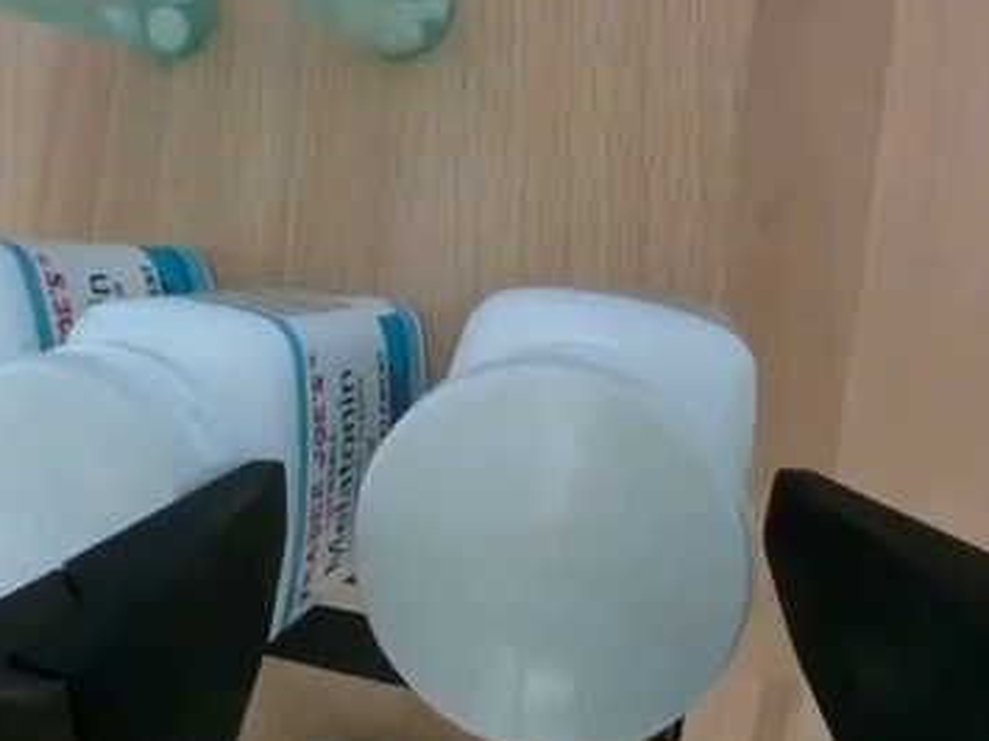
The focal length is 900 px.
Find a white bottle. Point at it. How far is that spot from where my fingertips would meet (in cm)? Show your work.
Where the fingertips would meet: pixel (532, 511), depth ≈ 11.0 cm
White bottle: pixel (566, 552), depth ≈ 8.7 cm
Forward = object depth − fingertip depth = 8.7 − 11.0 = -2.3 cm
Right of the fingertips ≈ 0.1 cm
Down from the fingertips ≈ 0.0 cm
Distance = √(forward² + right² + down²) = √((-2.3)² + 0.1² + 0.0²) = 2.3 cm
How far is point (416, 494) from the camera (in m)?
0.092
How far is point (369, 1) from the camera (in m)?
0.143
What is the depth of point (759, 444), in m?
0.300
